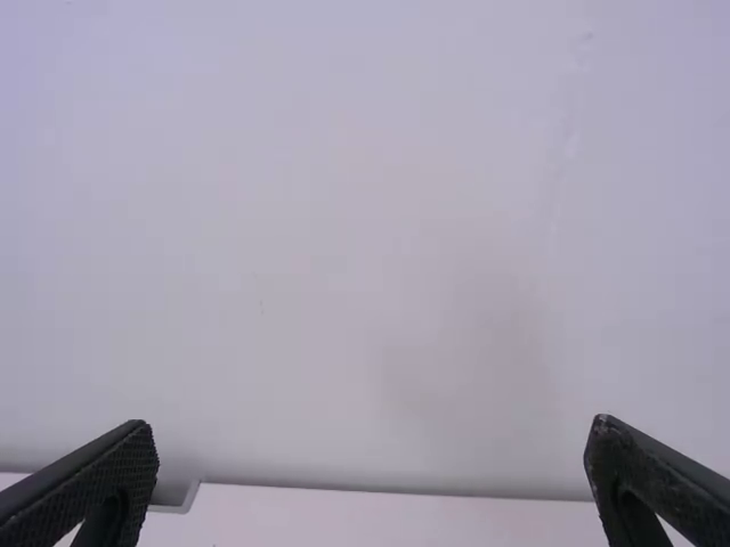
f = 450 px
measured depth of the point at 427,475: 43.3 cm.
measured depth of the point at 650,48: 24.1 cm.
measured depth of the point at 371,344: 35.8 cm.
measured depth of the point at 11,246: 34.1 cm.
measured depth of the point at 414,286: 32.7 cm.
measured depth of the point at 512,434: 39.7 cm.
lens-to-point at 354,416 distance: 40.1 cm.
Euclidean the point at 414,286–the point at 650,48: 19.7 cm.
